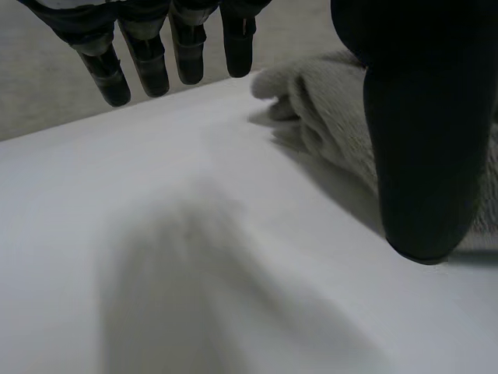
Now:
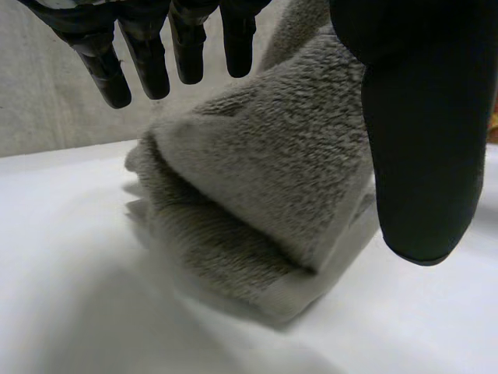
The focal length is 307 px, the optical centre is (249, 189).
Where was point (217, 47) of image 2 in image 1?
out of view
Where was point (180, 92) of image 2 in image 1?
[268, 25]
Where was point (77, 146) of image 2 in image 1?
[182, 89]
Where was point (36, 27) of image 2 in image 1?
out of view
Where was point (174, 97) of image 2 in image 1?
[262, 31]
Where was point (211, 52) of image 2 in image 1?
out of view
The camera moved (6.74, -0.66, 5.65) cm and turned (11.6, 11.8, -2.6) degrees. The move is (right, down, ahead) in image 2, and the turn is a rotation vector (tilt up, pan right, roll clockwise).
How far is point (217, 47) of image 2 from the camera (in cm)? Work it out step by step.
Match in image 1: out of view, so can't triangulate
Depth ≈ 75.8 cm
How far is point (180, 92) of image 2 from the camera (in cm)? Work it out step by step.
Match in image 1: (268, 25)
Lens distortion: small
Without the rotation = (268, 25) rotated by (-11.6, -11.8, 2.6) degrees = (211, 97)
Parallax in x = 211 - 180 = 31 px
Pixels from centre = 211 - 249 = -38 px
Depth = (focal length · move right - pixels from centre · move ahead) / parallax = (307 · 6.74 - (-38) · 5.65) / 31 = (2069.18 - (-214.7)) / 31 = 2283.88 / 31 = 73.7 cm
